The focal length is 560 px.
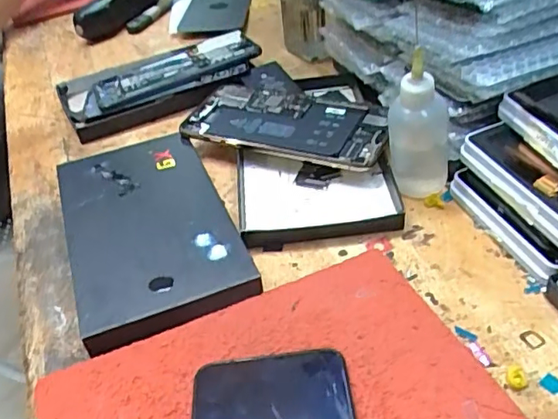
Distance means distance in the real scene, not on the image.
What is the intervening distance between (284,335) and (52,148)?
0.920ft

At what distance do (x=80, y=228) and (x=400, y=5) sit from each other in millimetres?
253

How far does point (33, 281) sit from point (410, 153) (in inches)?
9.71

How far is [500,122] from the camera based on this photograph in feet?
1.11

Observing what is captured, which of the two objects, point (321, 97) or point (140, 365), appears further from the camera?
point (321, 97)

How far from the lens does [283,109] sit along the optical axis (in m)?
0.42

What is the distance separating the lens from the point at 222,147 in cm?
41.6

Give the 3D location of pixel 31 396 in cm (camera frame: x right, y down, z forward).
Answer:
(-12.6, 9.5, 28.6)

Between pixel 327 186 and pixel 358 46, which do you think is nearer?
pixel 327 186

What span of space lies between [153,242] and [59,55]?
1.244 ft

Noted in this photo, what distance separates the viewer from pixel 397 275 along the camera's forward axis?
1.044 ft

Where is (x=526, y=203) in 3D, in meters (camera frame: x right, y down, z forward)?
(0.133, -0.003, 0.301)

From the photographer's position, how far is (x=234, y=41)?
1.643 feet

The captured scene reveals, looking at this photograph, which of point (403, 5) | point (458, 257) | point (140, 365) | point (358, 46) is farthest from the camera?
point (358, 46)

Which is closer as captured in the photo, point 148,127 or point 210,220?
point 210,220

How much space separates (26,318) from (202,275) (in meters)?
0.11

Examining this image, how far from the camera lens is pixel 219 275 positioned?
31.6cm

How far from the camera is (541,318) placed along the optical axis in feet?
0.95

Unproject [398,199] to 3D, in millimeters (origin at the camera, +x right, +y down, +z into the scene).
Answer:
(82, -7, 388)

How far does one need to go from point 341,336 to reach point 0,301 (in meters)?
1.08

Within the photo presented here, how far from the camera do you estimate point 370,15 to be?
37.8cm

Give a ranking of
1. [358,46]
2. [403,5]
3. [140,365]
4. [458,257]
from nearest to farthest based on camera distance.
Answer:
[140,365]
[458,257]
[403,5]
[358,46]

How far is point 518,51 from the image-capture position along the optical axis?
1.055 feet
